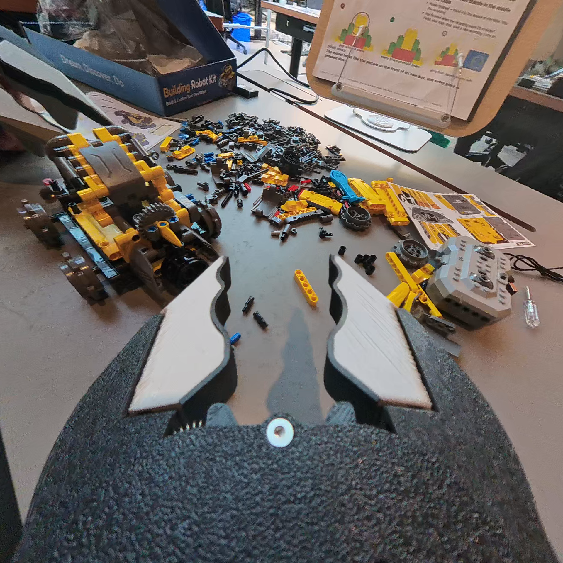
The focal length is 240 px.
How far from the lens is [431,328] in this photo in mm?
215

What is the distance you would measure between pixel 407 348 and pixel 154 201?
0.209m

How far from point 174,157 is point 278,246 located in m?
0.224

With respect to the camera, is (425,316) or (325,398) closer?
(325,398)

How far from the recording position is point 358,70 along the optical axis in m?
0.418

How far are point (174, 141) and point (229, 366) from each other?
1.330ft

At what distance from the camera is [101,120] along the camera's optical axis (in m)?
0.255

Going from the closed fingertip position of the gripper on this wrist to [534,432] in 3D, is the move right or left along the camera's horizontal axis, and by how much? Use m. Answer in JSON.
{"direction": "right", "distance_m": 0.189}

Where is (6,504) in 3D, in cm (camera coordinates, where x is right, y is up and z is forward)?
(-14.0, -11.3, 12.0)

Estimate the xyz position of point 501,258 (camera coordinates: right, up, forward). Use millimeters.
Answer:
(229, 24, 246)

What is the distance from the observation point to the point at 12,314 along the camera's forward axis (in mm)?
175

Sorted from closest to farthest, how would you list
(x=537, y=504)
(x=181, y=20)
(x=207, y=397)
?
(x=207, y=397) → (x=537, y=504) → (x=181, y=20)

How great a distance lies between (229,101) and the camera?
51.3 cm

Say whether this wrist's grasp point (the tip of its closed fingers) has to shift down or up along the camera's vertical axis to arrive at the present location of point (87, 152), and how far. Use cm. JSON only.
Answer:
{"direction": "up", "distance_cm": 7.2}

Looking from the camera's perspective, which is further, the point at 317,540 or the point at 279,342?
the point at 279,342

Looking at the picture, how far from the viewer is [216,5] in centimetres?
261.1

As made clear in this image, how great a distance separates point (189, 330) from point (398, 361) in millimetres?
70

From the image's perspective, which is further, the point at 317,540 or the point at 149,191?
the point at 149,191

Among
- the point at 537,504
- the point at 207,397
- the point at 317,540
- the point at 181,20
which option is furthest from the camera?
the point at 181,20

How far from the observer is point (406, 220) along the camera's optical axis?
296 mm

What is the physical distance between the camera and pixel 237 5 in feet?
9.597

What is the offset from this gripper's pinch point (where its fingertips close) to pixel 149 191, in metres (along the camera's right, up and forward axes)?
(-0.102, 0.056, 0.031)

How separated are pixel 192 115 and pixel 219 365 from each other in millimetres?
498

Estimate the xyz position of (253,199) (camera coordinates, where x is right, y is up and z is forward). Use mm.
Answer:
(-36, 107, 308)

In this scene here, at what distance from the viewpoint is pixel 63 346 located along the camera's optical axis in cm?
16.7

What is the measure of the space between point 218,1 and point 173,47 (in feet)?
11.257

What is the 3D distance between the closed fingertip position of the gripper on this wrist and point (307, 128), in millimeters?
452
